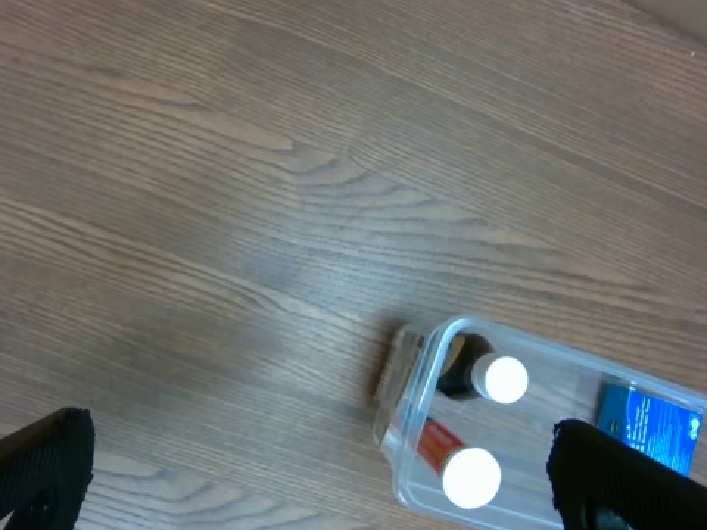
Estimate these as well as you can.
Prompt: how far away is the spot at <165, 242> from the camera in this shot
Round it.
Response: It's 37 centimetres away.

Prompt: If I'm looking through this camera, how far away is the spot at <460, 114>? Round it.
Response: I'd estimate 44 centimetres.

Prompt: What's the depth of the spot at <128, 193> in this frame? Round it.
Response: Roughly 36 centimetres from the viewpoint.

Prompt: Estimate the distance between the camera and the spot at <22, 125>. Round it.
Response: Looks like 35 centimetres.

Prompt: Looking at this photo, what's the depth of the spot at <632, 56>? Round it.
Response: 48 centimetres from the camera.

